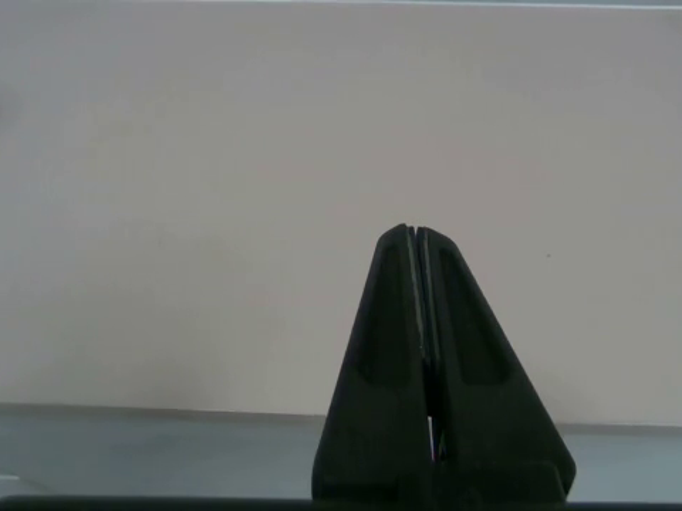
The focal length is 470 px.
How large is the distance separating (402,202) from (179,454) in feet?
0.741

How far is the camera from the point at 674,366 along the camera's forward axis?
10.10 inches

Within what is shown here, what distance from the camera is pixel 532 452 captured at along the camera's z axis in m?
0.062

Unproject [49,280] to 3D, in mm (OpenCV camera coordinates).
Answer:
(-203, 17, 341)

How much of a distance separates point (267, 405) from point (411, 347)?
215 millimetres

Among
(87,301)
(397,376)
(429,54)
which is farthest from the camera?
(429,54)

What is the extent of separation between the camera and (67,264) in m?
0.348

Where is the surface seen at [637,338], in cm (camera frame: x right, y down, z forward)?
(18.3, 5.1, 27.0)

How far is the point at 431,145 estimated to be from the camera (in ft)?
1.281

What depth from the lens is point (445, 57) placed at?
18.43 inches

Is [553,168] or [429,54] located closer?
[553,168]

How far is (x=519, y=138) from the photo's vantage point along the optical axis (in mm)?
388

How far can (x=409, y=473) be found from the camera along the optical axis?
6.1cm

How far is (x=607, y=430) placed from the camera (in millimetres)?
241

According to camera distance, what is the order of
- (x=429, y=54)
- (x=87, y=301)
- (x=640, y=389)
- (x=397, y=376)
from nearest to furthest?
(x=397, y=376)
(x=640, y=389)
(x=87, y=301)
(x=429, y=54)

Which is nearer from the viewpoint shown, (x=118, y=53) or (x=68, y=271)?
(x=68, y=271)

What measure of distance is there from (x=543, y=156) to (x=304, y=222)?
0.204 metres

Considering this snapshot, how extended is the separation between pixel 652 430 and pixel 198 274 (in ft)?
0.972

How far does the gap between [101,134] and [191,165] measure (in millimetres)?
102

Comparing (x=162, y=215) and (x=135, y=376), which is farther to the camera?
(x=162, y=215)

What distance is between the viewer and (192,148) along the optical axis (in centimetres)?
41.2

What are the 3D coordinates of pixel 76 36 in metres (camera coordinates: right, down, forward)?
(-0.297, -0.248, 0.545)

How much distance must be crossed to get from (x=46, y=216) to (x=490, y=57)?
42.9 cm
